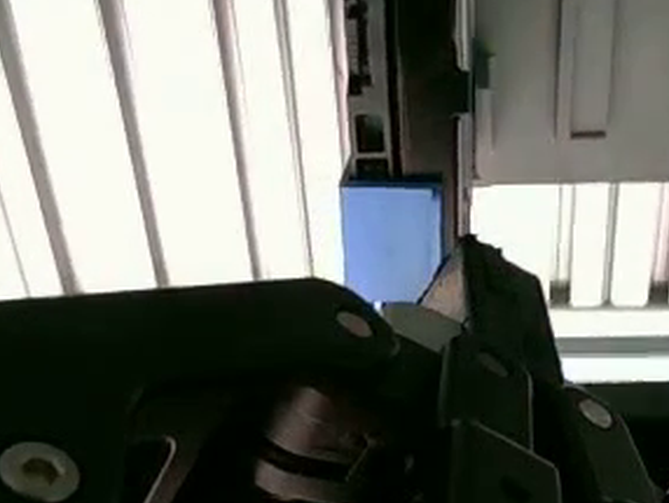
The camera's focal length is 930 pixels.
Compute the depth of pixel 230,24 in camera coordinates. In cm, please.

33.8 cm

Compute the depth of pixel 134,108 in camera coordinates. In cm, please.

35.5 cm

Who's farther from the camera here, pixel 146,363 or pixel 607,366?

pixel 607,366

